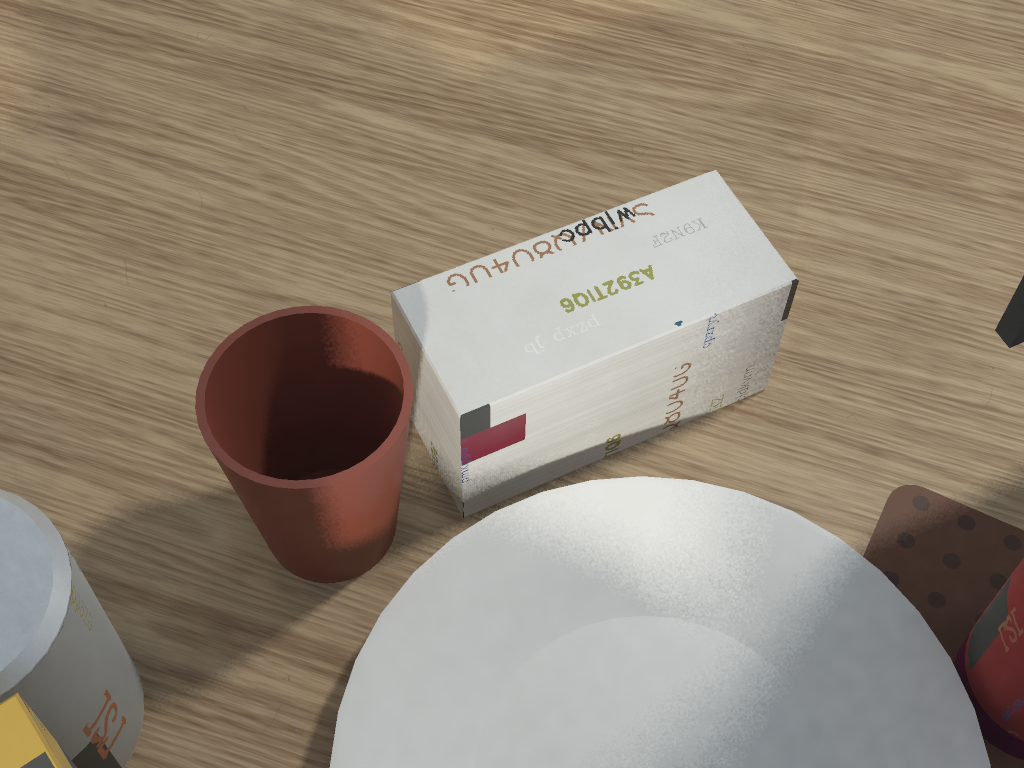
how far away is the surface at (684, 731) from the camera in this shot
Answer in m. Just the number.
0.49
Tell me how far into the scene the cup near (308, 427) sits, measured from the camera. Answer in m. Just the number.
0.52
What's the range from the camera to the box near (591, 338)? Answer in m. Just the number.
0.49
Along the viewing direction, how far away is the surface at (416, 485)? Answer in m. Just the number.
0.54
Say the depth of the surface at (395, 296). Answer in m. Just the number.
0.50
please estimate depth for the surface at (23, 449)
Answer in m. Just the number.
0.55
